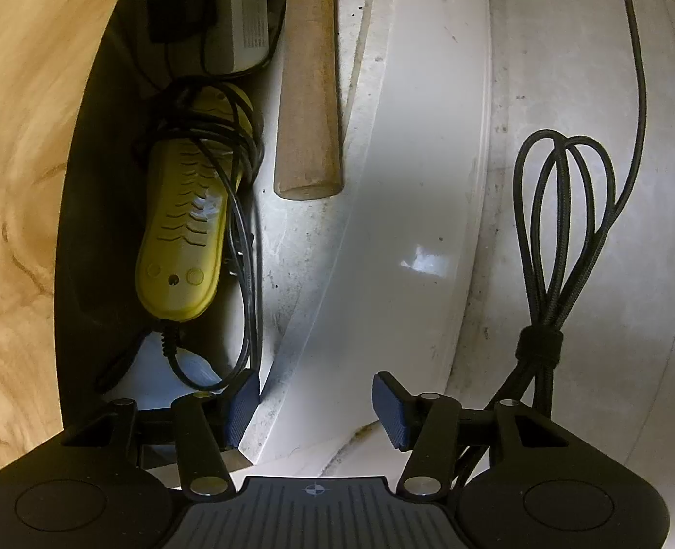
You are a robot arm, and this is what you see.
Question: The white vented box at 240,21 vs the wooden-handled hammer at 310,114, which is nearer the lens?
(1) the wooden-handled hammer
(2) the white vented box
Answer: 1

Question: does point 448,458 exceed 5 inches in distance from the camera
(1) No
(2) Yes
Answer: 1

Question: If I'm looking through this camera, how far away is point 209,5?
(1) 50 inches
(2) 12 inches
(3) 25 inches
(4) 6 inches
Answer: 4

Question: How far is point 243,145 to the wooden-handled hammer at 310,114? No need to be exact.
Answer: 2 inches.

Question: Which of these is closer to the viewer: point 227,219 or point 328,42?
(1) point 227,219
(2) point 328,42
Answer: 2

Question: Distance from the white vented box at 240,21 to point 287,180?
(1) 3 inches
(2) 4 inches
Answer: 2

Question: What's the z-distance of point 243,145 from the camera?
(1) 7 inches
(2) 4 inches
(3) 3 inches
(4) 10 inches
Answer: 1

Question: For the log: distance between point 227,219 and point 448,458?
(1) 11 inches
(2) 6 inches
(3) 3 inches
Answer: 2

